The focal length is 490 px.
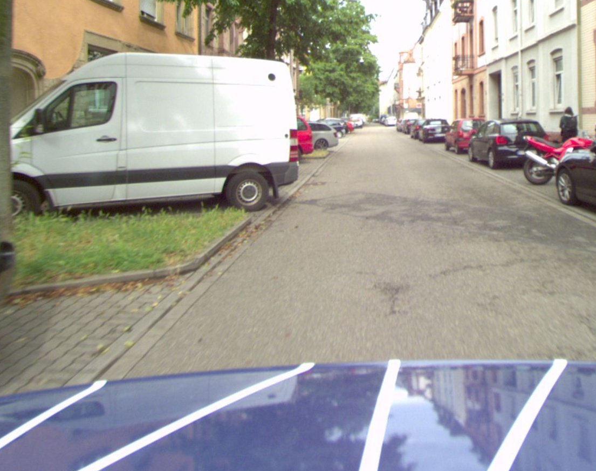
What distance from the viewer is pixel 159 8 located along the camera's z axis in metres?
19.6

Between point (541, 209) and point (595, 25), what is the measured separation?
8.08m

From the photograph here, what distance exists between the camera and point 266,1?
1995cm

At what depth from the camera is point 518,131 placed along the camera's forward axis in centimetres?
1337

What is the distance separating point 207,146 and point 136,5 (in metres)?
12.4

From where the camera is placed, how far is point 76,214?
7911mm

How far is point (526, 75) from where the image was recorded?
18.4 m

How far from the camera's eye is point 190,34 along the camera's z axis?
23.1m

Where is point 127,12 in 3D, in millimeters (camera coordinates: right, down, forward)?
(-5839, -7673, 17125)

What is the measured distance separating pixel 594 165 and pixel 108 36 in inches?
598

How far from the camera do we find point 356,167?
54.7 ft

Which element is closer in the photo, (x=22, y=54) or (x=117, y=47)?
(x=22, y=54)

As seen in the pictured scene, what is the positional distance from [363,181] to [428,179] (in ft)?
5.62

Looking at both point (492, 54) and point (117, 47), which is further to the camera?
point (492, 54)

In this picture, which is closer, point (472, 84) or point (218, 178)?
point (218, 178)

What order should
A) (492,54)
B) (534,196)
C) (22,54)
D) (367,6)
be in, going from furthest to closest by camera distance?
(367,6) → (492,54) → (22,54) → (534,196)

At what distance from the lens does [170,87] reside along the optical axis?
313 inches

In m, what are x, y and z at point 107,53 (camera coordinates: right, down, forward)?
(-6.09, -5.90, 16.51)

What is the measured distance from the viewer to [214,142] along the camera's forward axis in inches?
324

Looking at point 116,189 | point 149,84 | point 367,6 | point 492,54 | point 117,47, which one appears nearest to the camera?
point 149,84

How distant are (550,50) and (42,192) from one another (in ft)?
50.6

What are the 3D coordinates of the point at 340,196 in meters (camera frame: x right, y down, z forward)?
(0.97, -0.83, 10.87)

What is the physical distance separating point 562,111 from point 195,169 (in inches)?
485
